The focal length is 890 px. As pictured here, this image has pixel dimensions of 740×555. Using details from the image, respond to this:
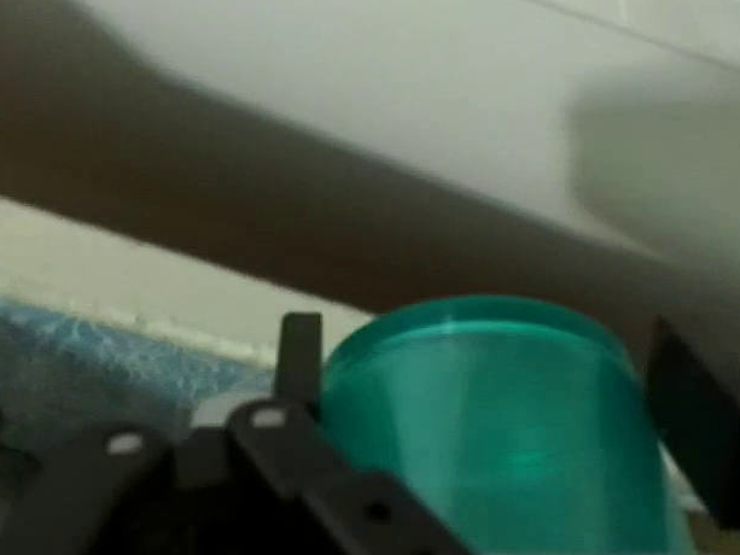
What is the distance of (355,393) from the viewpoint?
0.16 metres

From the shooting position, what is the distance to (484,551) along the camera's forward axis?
138 millimetres

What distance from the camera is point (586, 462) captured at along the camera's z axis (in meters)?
0.15

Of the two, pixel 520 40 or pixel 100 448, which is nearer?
pixel 100 448

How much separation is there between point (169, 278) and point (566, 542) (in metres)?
0.12

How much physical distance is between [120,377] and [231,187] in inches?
4.63

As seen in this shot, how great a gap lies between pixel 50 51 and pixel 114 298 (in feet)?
0.35

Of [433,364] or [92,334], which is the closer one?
[433,364]

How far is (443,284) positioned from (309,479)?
309 mm

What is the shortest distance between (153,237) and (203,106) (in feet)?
0.37

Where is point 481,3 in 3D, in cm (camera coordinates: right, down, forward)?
(3.0, -7.4, 24.0)

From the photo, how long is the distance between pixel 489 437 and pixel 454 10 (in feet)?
0.45

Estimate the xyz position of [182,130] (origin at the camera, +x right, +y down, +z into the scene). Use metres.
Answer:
(-0.067, -0.053, 0.315)

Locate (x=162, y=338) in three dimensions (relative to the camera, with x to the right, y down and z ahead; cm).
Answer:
(-5.3, 1.5, 22.2)

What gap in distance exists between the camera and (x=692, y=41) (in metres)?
0.25

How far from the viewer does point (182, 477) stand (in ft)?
0.38

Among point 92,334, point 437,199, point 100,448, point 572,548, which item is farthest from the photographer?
point 437,199

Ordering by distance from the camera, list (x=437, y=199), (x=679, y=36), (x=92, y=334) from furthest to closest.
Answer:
(x=437, y=199) → (x=679, y=36) → (x=92, y=334)

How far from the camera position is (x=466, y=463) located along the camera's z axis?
0.15 metres

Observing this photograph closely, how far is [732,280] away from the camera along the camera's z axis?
0.37 m

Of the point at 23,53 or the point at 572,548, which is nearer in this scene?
the point at 572,548

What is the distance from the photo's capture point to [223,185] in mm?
347

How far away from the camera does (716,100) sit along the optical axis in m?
0.27
